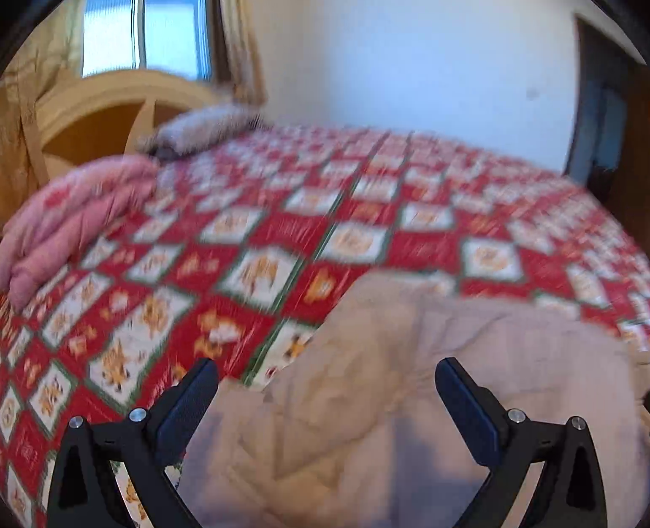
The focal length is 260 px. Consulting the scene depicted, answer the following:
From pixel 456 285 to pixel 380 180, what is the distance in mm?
311

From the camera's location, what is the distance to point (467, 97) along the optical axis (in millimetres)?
1385

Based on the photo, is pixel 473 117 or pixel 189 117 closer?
pixel 189 117

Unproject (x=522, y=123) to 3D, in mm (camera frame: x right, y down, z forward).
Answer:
(1467, -1102, 1313)

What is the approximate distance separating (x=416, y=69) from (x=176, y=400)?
6.775ft

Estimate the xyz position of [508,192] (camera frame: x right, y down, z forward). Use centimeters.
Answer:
(43.7, -18.0, 49.3)

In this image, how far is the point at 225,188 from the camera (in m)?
0.526

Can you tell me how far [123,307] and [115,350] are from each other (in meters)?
0.074

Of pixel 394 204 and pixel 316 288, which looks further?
pixel 394 204

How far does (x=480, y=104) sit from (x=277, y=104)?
5.045ft

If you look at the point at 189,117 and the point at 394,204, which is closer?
the point at 394,204

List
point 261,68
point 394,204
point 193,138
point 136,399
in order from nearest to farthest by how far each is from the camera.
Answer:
point 136,399
point 394,204
point 193,138
point 261,68

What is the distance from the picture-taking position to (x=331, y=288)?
28.3 centimetres

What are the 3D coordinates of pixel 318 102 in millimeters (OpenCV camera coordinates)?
(-51, -1231, 1706)

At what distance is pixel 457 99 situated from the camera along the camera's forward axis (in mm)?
1422

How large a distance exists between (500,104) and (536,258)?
6.023 ft

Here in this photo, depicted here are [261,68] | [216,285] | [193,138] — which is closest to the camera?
[216,285]

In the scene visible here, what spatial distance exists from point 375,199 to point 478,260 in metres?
0.212

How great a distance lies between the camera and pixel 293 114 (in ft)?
5.898

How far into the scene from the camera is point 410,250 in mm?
325

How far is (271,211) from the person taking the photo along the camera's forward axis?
1.323 ft

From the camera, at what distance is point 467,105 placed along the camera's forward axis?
1421 millimetres

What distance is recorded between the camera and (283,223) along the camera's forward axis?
0.374 metres
